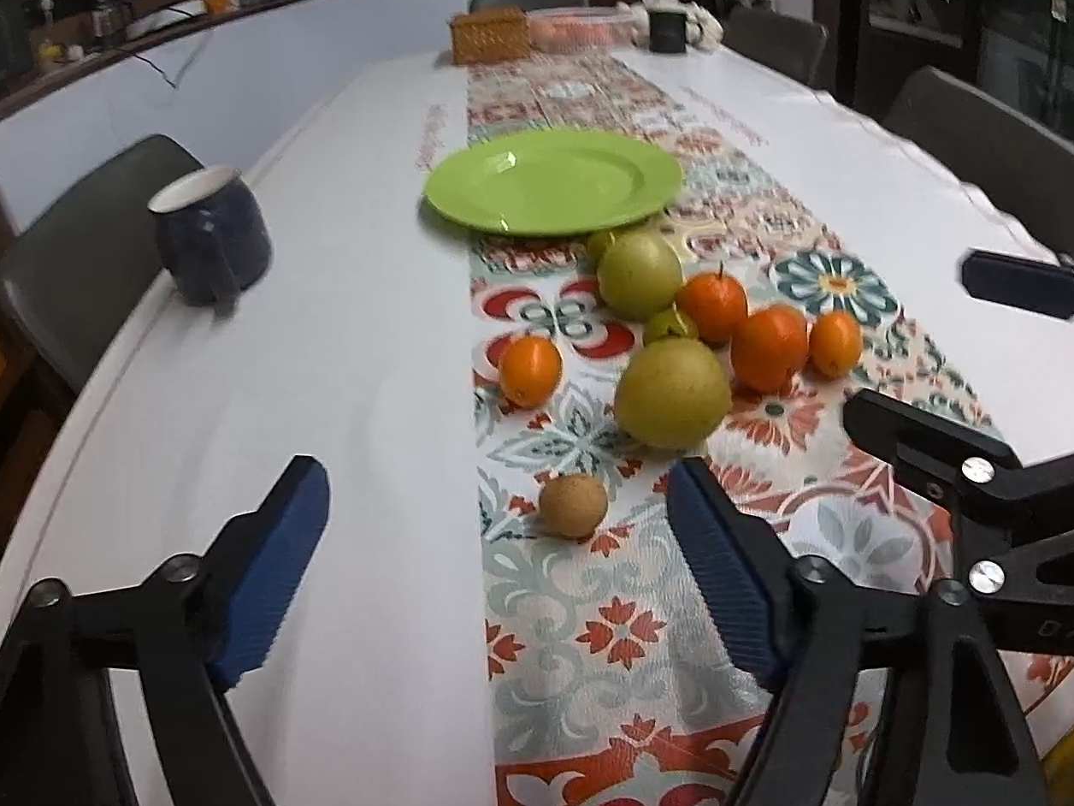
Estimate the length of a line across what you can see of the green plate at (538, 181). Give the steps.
True size ≈ 21.1 cm
Opposite edges: (427, 182), (681, 182)
Size in the image = 681 − 427 = 254 px
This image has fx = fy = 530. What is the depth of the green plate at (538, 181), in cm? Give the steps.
Distance from the camera = focal length × true size ÷ size in the image = 530 × 21.1 ÷ 254 = 44.0 cm
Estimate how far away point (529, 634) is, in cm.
16.6
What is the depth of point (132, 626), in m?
0.056
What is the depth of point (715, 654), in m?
0.148
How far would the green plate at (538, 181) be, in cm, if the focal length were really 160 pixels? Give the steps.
Distance from the camera = focal length × true size ÷ size in the image = 160 × 21.1 ÷ 254 = 13.3 cm
